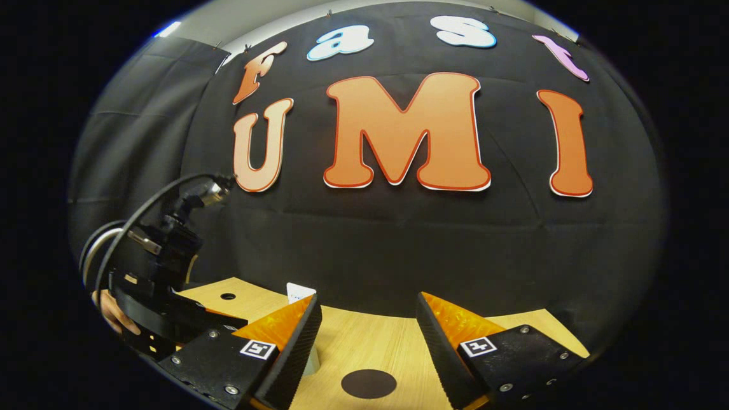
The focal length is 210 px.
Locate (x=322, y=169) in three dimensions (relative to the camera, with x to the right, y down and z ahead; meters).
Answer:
(-0.097, -0.095, 0.464)

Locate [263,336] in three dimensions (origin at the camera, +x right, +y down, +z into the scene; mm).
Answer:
(-55, 80, 77)

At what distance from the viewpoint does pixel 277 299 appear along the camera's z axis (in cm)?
53.8

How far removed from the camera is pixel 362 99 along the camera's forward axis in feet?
1.357

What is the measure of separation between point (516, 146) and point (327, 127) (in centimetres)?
42.2

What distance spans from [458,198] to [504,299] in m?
0.310

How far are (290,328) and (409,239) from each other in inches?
13.82

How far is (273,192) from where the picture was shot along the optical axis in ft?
1.732

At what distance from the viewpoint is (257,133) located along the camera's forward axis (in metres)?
0.544

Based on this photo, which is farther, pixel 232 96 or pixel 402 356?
pixel 232 96

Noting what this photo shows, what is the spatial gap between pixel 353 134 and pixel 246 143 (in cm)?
39.4

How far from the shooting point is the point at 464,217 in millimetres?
368

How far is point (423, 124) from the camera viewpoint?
1.222ft

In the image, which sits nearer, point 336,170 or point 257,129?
point 336,170

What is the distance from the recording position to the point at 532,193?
30.6 cm

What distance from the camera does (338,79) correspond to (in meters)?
0.442

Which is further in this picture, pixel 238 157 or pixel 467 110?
pixel 238 157
